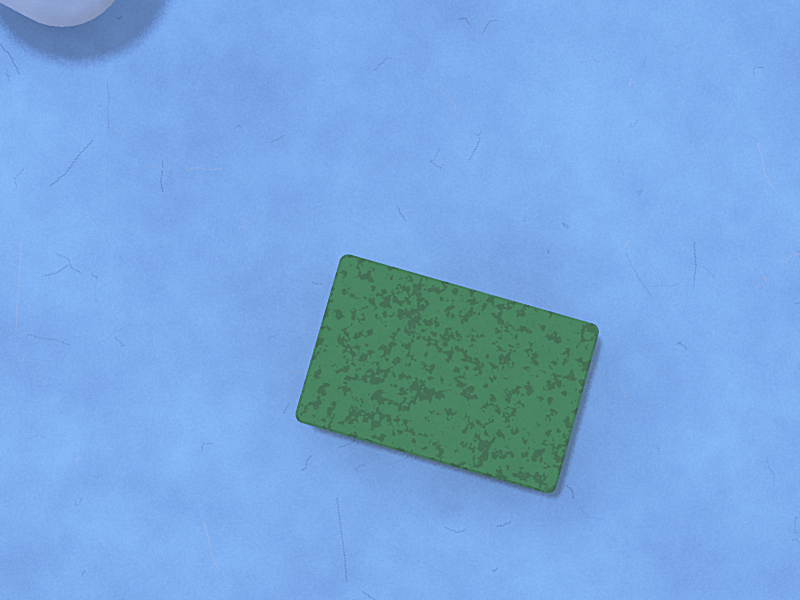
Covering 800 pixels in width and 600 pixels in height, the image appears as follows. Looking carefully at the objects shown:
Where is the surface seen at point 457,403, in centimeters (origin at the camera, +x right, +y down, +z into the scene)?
(2.2, 3.9, 50.9)

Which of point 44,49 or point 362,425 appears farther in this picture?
point 44,49

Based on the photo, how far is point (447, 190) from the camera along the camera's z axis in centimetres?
54.9

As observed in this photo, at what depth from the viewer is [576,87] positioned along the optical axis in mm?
552

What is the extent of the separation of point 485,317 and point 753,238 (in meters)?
0.122

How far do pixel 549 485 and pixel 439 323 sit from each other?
7.4 cm

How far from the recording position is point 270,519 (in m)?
0.540

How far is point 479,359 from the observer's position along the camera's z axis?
0.511 metres

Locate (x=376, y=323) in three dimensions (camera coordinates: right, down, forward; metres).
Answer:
(-0.009, 0.009, 0.512)

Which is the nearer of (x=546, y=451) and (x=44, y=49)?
(x=546, y=451)

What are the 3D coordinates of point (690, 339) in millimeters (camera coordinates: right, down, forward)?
(118, 16, 545)

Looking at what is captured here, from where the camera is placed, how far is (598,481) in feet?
1.775

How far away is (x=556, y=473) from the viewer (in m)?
0.508

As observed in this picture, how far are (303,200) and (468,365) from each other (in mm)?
101

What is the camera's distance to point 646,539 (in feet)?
1.769

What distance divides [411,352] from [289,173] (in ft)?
0.314

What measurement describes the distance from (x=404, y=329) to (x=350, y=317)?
0.021 metres

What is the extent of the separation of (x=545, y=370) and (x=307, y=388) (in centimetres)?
9.1

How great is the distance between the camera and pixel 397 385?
1.673 ft

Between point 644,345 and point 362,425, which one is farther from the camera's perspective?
point 644,345

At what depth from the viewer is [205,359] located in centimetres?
54.5
